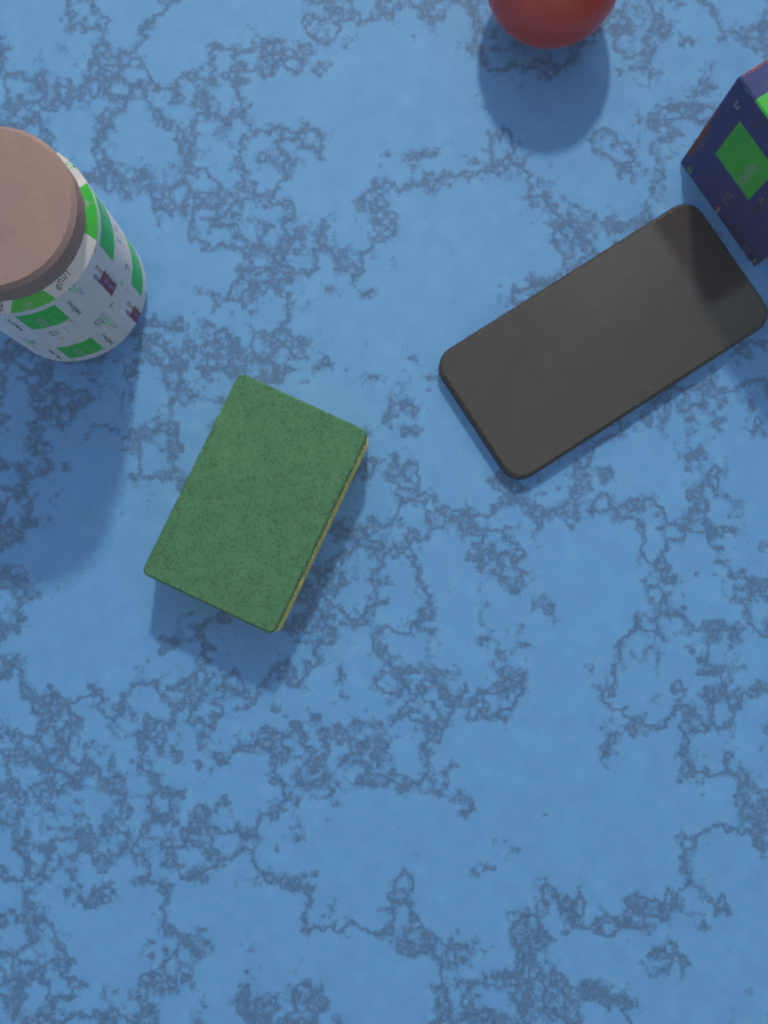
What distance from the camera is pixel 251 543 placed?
1.463ft

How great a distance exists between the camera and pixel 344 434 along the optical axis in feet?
1.479

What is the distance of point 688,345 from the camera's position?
0.475 m

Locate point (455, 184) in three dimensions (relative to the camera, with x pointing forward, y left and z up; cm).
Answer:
(49.1, -3.8, 17.3)

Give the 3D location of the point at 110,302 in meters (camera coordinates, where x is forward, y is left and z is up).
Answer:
(0.438, 0.129, 0.099)

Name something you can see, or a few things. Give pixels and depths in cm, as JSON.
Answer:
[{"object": "sponge", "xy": [257, 504], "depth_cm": 44.8}]

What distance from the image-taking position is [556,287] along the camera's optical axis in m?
0.478

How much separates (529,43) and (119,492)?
1.023ft

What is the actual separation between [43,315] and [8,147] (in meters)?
0.069

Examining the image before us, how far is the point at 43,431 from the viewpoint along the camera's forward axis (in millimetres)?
479

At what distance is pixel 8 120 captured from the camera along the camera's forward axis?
0.495m

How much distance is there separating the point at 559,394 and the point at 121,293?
221 millimetres

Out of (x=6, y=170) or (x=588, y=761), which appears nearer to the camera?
(x=6, y=170)

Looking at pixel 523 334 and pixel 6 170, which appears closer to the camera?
pixel 6 170

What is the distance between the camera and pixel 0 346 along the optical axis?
483mm

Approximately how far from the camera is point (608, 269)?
47.9cm

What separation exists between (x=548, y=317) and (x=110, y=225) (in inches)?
8.57

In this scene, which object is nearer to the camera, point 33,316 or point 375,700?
point 33,316
